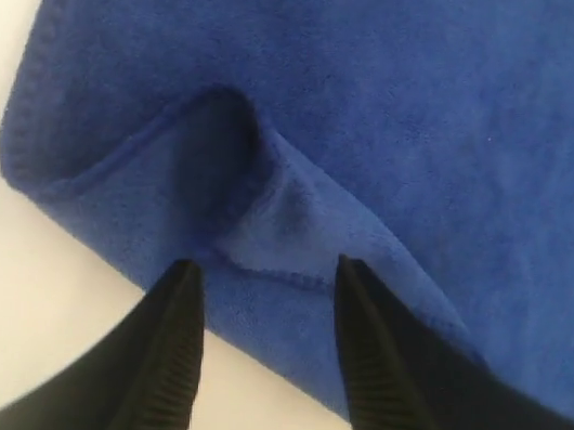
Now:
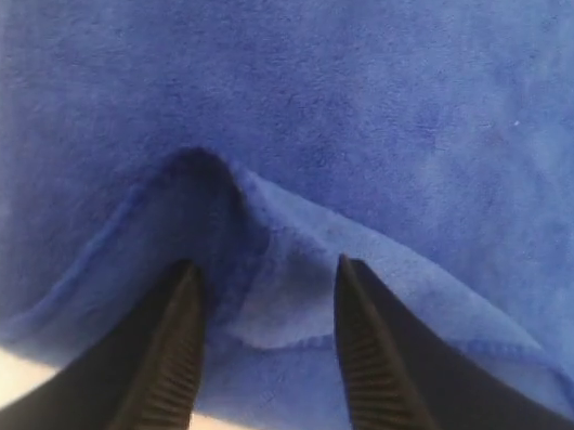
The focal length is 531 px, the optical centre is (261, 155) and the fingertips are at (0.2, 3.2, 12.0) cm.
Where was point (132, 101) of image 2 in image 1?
[180, 35]
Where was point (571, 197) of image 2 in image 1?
[522, 214]
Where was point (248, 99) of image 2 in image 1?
[274, 59]
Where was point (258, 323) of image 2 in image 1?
[244, 242]
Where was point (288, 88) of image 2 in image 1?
[308, 59]
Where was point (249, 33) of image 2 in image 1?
[287, 4]
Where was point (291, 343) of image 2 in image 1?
[266, 270]
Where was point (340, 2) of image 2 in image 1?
out of view
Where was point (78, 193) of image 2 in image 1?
[120, 100]
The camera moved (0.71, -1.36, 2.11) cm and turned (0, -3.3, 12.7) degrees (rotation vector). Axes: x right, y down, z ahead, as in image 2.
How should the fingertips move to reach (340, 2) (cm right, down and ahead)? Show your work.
Match in image 1: out of view, so can't triangulate
Depth ≈ 14.8 cm
Right of the camera = (x − centre x) × depth ÷ focal length = (340 − 261) × 14.8 ÷ 531 = 2.2 cm
Down from the camera = (y − centre y) × depth ÷ focal length = (2 − 155) × 14.8 ÷ 531 = -4.3 cm
From the fingertips = (right, down, depth) − fingertips = (2.2, -4.3, 14.8) − (0.2, 3.2, 12.0) = (2.0, -7.5, 2.8) cm
Between the fingers? no
